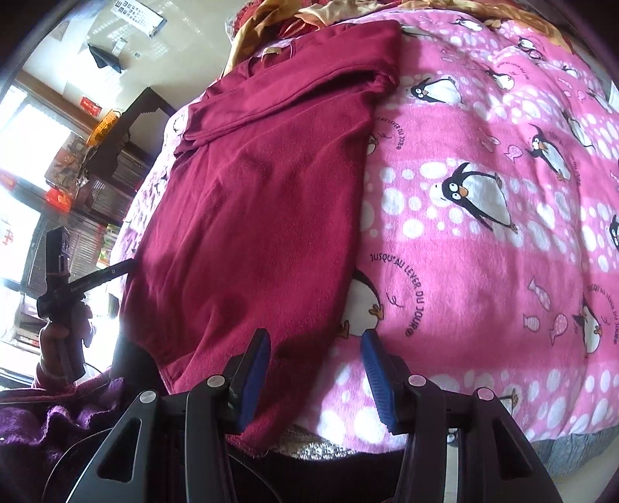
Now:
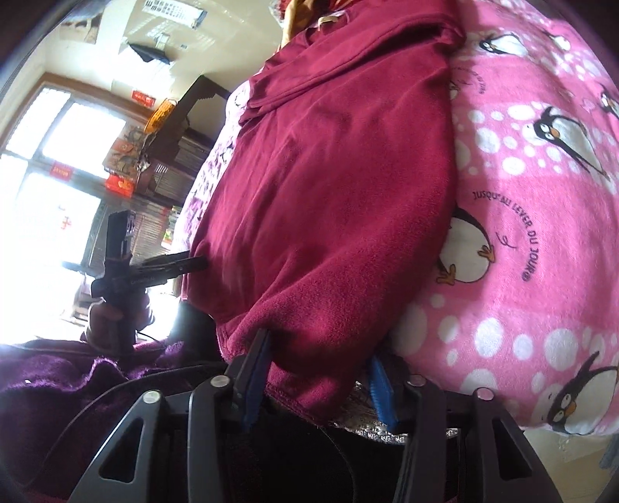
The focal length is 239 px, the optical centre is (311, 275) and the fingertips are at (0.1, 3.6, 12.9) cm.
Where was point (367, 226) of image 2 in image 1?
[278, 286]
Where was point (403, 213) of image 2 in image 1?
[308, 277]
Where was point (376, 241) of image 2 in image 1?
[286, 301]
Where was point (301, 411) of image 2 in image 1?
[239, 443]
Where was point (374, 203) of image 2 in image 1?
[285, 263]
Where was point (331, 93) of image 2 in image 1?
[258, 138]
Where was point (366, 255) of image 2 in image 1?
[278, 315]
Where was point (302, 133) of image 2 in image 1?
[228, 179]
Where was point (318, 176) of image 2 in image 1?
[239, 228]
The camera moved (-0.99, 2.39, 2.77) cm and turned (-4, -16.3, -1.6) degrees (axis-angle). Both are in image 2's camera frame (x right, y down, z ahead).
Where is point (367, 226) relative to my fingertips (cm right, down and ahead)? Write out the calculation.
Same point in image 1: (278, 286)
Lens distortion: small
Without the rotation = (278, 286) rotated by (4, 16.3, 1.6) degrees = (346, 269)
Shift in y = 269 − 226 = 43 px
Pixels from centre = 269 − 275 = -6 px
Depth = (focal length × move down − pixels from centre × move ahead) / shift = (239 × 2.39 − (-6) × 2.77) / 43 = (571.21 − (-16.62)) / 43 = 587.83 / 43 = 13.7 cm
Right of the camera = (x − centre x) × depth / focal length = (367 − 311) × 13.7 / 239 = 3.2 cm
Down from the camera = (y − centre y) × depth / focal length = (226 − 275) × 13.7 / 239 = -2.8 cm
From the fingertips = (right, down, depth) − fingertips = (3.2, -2.8, 13.7) − (0.1, 3.6, 12.9) = (3.1, -6.4, 0.8) cm
Between the fingers? no
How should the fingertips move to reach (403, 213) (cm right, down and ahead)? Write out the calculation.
Same point in image 1: (308, 277)
Lens distortion: too large to triangulate
Estimated depth ≈ 11.3 cm
Right of the camera ≈ 4.7 cm
Down from the camera ≈ -3.2 cm
From the fingertips = (right, down, depth) − fingertips = (4.7, -3.2, 11.3) − (0.1, 3.6, 12.9) = (4.6, -6.8, -1.6) cm
Between the fingers? no
